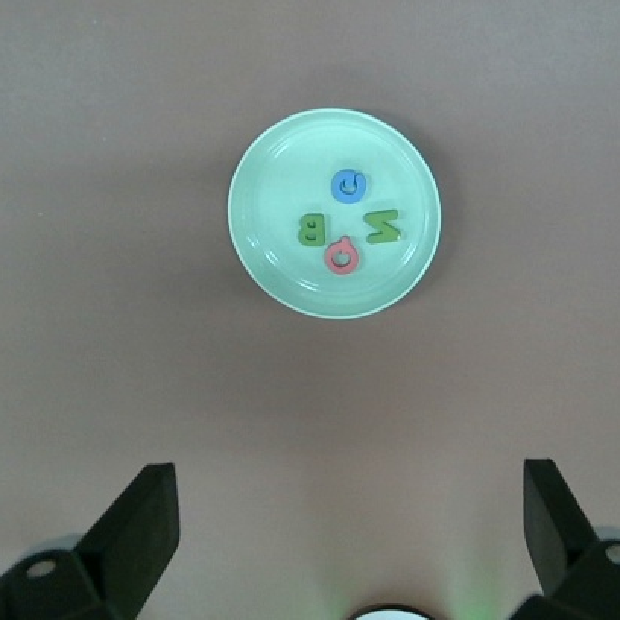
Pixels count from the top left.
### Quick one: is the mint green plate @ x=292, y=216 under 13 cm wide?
No.

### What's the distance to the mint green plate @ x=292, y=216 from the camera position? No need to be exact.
0.57 m.

